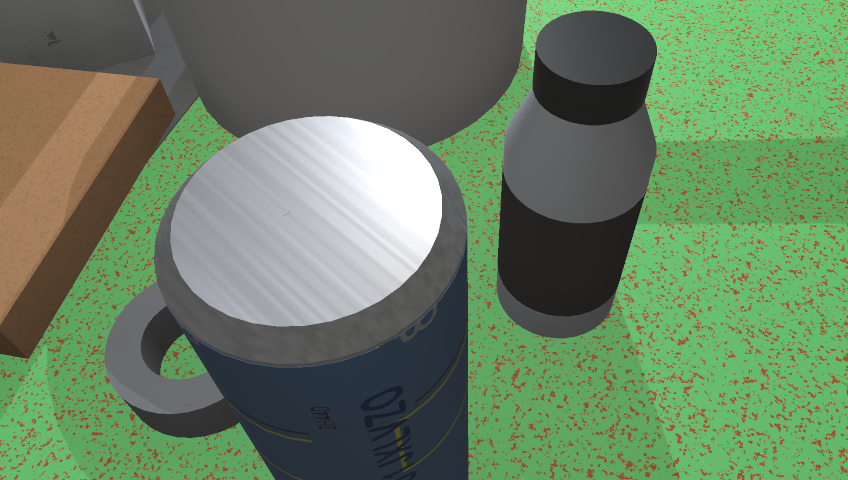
Query: Farther one, the can near (328,297) or pixel (730,314)?
Result: pixel (730,314)
Query: Tell me how far it is between the bottle near (575,173) and pixel (448,325). (Unit: centimeters) Leave out the unit.
Result: 8.4
Query: From where the camera sits, does the bottle near (575,173) lie nearer than pixel (9,154)?
Result: yep
Query: I'd like the distance from the camera to pixel (276,435). (Unit: centimeters) Leave out the unit.
Result: 13.0
Query: Of pixel (176,277) and pixel (308,41), is the latter farther from the camera?
Result: yep
